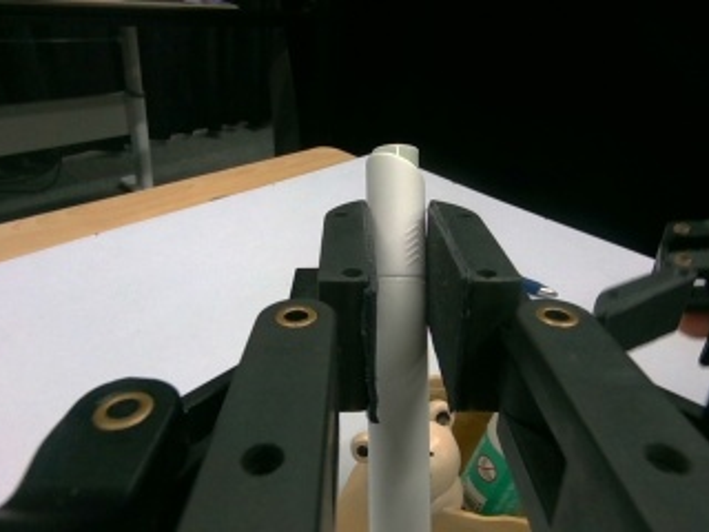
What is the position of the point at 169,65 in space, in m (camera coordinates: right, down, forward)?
(-0.857, -0.930, 2.236)

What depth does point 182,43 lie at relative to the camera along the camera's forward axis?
223.6 centimetres

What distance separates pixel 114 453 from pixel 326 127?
1475mm

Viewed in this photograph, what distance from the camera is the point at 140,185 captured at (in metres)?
1.849

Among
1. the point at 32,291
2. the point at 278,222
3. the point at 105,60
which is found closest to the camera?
the point at 32,291

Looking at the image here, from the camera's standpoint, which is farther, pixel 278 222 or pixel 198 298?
pixel 278 222

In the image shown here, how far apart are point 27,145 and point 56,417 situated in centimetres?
166.0

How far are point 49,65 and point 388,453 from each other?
2.244 metres

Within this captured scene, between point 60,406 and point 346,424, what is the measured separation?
16.0 cm

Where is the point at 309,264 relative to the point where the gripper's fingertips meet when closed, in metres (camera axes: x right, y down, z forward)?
(-0.046, 0.004, 0.313)

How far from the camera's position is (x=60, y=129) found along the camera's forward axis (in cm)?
162.2

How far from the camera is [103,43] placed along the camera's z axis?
1950 millimetres

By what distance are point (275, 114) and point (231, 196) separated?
1165 millimetres

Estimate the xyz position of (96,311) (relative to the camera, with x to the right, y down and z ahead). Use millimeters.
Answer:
(-180, 32, 337)

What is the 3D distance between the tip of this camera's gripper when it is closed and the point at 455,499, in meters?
0.103

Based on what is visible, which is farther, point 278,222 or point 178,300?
point 278,222

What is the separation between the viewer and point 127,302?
1.145ft

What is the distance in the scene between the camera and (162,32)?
214.8cm

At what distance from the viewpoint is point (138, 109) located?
1.717 meters

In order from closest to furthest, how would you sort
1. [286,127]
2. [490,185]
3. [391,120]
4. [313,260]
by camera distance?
[313,260], [490,185], [391,120], [286,127]

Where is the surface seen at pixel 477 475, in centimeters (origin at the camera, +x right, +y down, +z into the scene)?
(4.5, 7.7, 17.6)

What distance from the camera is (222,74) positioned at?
246.0 cm

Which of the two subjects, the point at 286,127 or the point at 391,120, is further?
the point at 286,127

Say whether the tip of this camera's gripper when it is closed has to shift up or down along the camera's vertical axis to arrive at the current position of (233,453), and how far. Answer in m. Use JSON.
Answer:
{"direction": "down", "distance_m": 0.024}

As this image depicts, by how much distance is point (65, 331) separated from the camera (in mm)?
318

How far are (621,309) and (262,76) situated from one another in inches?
109.37

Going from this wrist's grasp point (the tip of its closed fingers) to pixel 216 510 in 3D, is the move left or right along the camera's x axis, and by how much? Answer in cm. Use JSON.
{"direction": "left", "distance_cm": 2.0}
